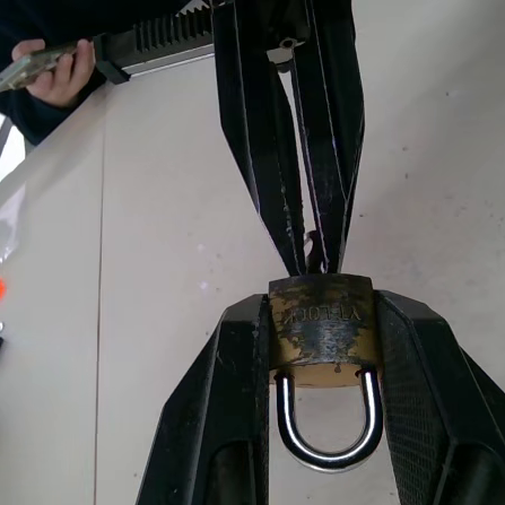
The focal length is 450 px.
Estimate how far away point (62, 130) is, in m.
0.652
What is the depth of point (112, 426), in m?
0.265
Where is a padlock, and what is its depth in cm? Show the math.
Position in the image: (324, 339)
Edge pixels: (322, 274), (329, 472)
Size in the image = sqrt((329 - 322)^2 + (472 - 274)^2) = 198 px
Real size ≈ 3.8 cm
Distance from the camera = focal length * real size / size in the image = 450 * 3.8 / 198 = 8.6 cm
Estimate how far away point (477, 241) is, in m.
0.193
